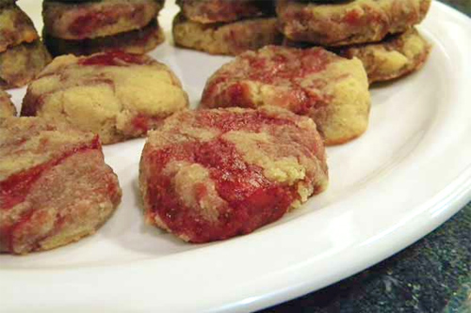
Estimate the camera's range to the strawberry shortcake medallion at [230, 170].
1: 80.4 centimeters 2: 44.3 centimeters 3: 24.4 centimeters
3
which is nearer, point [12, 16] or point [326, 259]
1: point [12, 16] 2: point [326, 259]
2
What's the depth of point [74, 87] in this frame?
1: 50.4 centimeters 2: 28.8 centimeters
2
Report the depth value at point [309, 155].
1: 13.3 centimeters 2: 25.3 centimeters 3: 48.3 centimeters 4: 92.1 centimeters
2
